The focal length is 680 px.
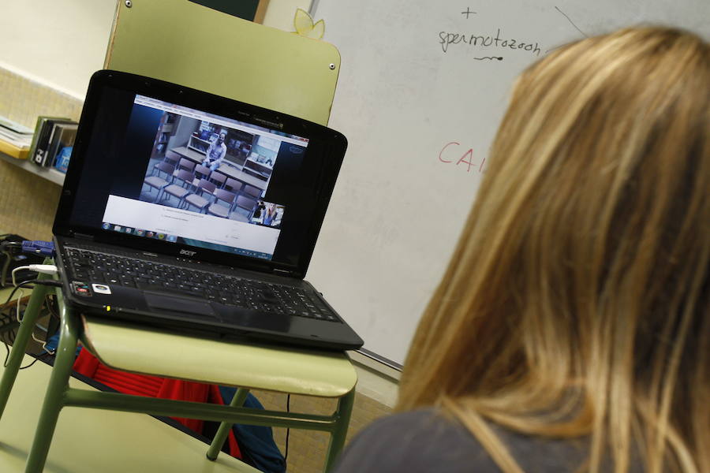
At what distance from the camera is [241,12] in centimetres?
203

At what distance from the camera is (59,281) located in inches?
34.0

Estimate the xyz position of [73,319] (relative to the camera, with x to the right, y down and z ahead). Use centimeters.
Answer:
(-32, 10, 78)

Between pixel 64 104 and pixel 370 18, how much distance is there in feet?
3.59

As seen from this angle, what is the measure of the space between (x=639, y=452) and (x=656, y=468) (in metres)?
0.02

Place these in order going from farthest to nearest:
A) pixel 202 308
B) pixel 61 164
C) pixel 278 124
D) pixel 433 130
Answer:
1. pixel 61 164
2. pixel 433 130
3. pixel 278 124
4. pixel 202 308

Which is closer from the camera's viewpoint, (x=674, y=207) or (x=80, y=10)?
(x=674, y=207)

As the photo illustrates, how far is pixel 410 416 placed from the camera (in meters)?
0.42

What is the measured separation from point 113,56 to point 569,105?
0.80 meters

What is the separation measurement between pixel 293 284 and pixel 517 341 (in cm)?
62

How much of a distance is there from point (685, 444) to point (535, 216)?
17 cm

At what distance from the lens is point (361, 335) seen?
6.19 ft

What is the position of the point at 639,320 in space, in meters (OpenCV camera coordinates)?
(0.19, 0.06, 0.45)

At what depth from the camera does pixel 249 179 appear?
1045 mm

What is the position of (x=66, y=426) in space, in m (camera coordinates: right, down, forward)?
(-0.48, 0.31, 1.12)

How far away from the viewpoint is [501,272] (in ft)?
1.61

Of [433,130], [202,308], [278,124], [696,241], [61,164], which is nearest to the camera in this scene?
[696,241]

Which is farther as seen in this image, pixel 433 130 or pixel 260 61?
pixel 433 130

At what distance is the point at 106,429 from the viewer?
114 cm

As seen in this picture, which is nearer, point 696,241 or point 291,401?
point 696,241

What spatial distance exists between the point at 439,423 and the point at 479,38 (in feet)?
4.84

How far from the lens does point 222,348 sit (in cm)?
83

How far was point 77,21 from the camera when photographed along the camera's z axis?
2.27 metres
